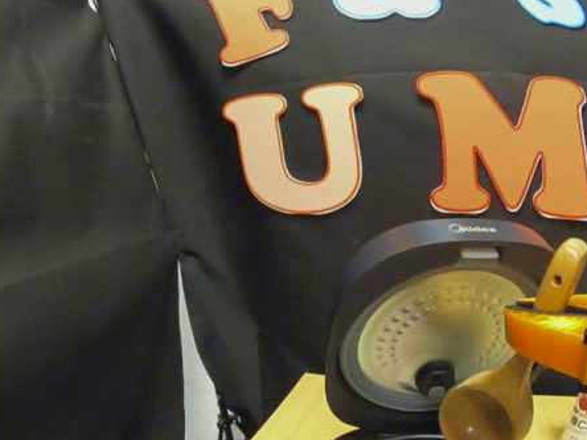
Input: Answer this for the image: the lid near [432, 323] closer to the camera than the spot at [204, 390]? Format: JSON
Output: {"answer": true}
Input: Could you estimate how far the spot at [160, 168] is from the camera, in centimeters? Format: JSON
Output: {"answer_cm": 104.7}
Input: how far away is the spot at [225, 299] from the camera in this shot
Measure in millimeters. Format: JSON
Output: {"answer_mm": 1093}
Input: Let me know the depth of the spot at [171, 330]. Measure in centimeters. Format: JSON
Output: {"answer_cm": 106.1}
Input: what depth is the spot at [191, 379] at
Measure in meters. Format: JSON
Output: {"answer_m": 1.151}
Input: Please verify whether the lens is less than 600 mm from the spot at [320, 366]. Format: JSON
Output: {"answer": false}
